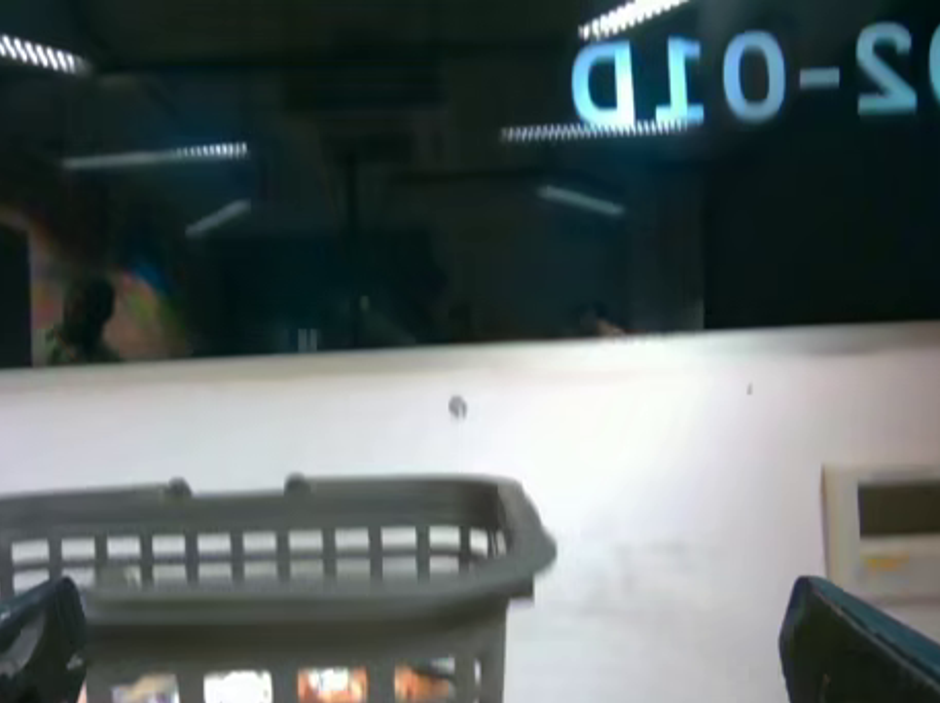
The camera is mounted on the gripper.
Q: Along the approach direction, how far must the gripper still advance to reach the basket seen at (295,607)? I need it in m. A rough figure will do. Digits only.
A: 0.11
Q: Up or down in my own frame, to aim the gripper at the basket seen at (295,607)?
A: down
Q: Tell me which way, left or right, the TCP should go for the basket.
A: left
